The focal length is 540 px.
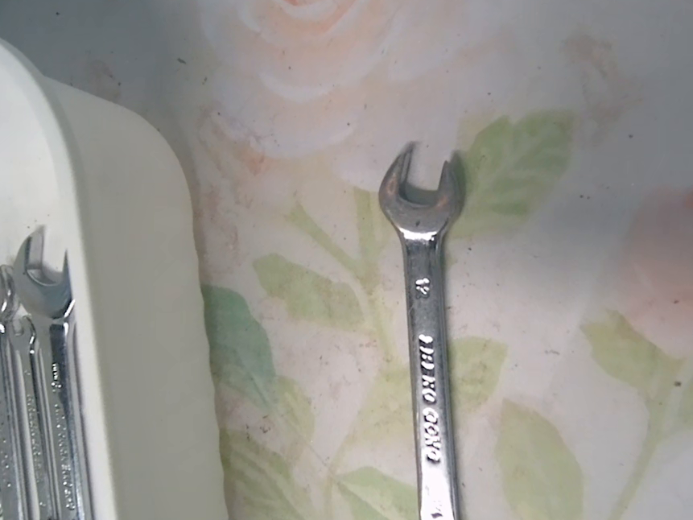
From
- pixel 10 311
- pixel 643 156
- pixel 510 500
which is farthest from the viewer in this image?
pixel 10 311

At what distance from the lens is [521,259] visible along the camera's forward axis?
17.0cm

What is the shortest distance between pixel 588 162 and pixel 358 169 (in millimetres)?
76

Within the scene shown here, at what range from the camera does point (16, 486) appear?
0.856ft

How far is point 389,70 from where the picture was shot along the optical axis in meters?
0.18

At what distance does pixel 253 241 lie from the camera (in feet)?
0.69

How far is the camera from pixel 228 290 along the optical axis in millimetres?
215

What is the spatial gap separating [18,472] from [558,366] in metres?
0.24

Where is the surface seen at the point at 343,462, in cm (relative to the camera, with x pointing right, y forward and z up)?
(0.0, 19.9, -6.9)

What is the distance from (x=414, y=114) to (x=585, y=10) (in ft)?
0.19

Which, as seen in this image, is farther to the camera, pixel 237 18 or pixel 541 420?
pixel 237 18

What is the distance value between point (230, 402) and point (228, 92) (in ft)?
0.36

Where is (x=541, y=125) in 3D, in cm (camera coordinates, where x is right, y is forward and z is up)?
(6.2, 16.6, 3.9)

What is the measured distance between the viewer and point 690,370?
0.502 ft

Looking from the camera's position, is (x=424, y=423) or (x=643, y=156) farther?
(x=424, y=423)

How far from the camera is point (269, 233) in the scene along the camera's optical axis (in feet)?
0.68

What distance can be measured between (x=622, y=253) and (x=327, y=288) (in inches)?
3.90

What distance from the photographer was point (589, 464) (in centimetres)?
16.6

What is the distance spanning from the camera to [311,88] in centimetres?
19.6

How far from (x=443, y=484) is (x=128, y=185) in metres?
0.14

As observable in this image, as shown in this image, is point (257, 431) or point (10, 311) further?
point (10, 311)

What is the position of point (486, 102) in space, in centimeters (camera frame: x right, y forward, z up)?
(4.6, 17.2, 4.7)

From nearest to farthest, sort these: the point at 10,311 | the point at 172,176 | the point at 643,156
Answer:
the point at 643,156
the point at 172,176
the point at 10,311
